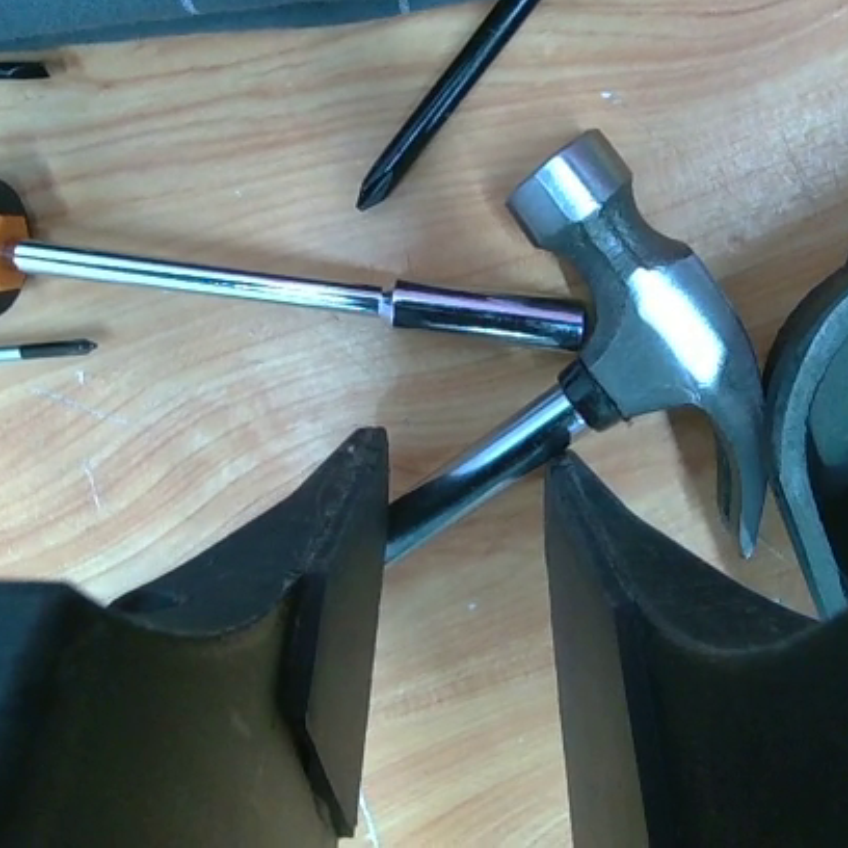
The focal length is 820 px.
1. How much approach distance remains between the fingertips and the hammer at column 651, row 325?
0.5 centimeters
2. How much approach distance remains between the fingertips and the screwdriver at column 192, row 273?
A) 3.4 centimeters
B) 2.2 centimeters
B
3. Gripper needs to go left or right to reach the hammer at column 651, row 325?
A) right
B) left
A
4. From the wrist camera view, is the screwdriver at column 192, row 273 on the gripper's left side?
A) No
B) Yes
B
